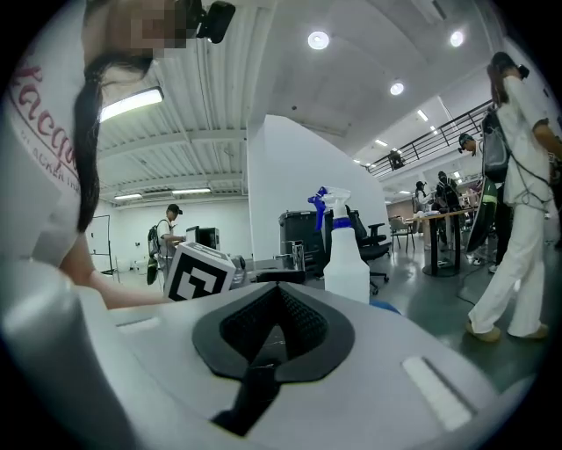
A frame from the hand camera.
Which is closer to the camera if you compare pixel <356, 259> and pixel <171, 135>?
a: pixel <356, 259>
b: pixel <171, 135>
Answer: a
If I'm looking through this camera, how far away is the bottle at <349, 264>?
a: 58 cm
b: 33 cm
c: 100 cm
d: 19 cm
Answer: d
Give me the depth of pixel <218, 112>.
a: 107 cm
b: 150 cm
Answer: b
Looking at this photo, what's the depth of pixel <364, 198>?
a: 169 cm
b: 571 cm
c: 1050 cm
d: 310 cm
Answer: d
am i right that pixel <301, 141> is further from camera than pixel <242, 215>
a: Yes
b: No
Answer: b
